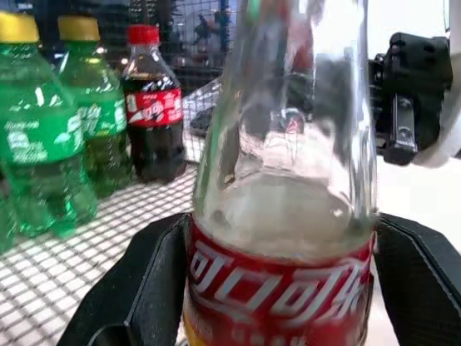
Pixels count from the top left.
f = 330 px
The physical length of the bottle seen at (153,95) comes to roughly 0.16 m.
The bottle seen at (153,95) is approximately 0.05 m in width.
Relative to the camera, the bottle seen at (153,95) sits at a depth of 0.32 m.
